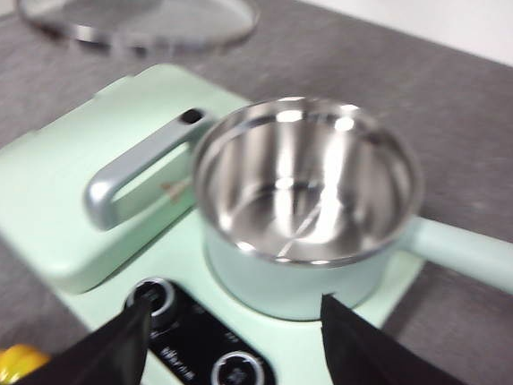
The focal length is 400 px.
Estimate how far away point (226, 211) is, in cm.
33.7
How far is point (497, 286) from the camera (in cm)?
26.2
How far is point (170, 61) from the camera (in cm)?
64.6
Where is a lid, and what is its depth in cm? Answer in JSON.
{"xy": [132, 35], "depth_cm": 28.8}
